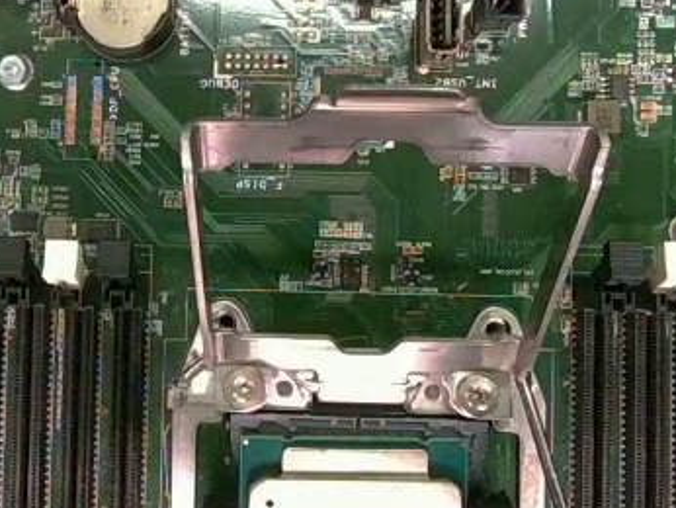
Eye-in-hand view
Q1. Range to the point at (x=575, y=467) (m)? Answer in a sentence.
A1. The point at (x=575, y=467) is at a depth of 0.162 meters.

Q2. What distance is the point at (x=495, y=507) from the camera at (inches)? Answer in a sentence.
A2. From where the picture was taken, the point at (x=495, y=507) is about 6.0 inches away.

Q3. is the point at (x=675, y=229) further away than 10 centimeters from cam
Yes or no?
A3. Yes

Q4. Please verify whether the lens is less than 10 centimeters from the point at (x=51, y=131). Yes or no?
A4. No

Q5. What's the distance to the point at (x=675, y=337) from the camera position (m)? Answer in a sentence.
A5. From where the picture was taken, the point at (x=675, y=337) is about 0.160 meters away.

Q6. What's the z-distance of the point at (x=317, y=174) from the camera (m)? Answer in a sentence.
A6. The point at (x=317, y=174) appears at a camera distance of 0.161 meters.

